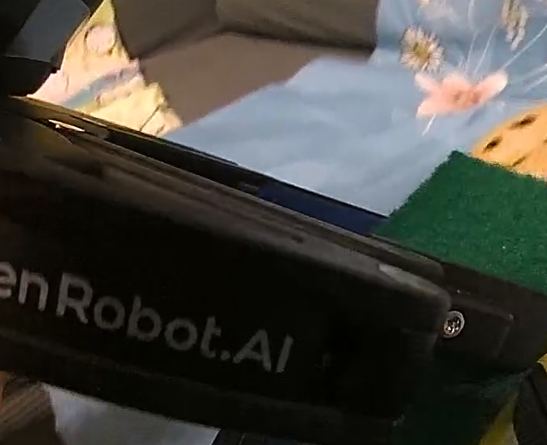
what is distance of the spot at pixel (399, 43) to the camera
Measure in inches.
21.4 in
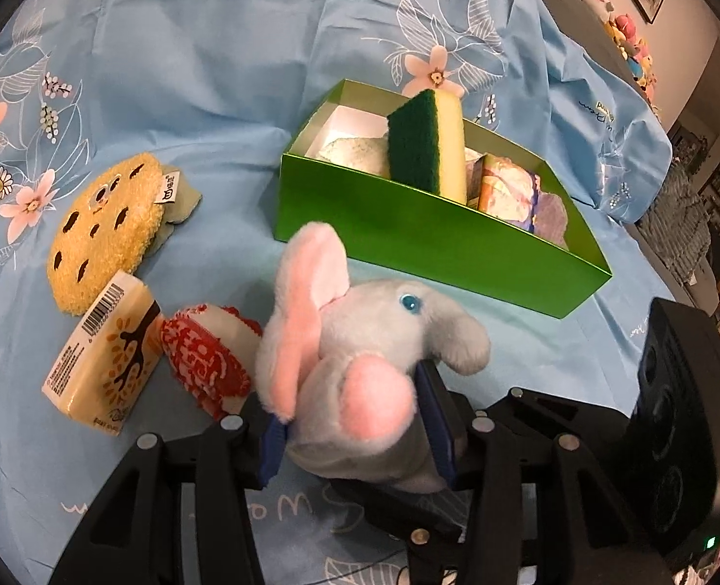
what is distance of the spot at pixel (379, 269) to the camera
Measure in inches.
8.5 in
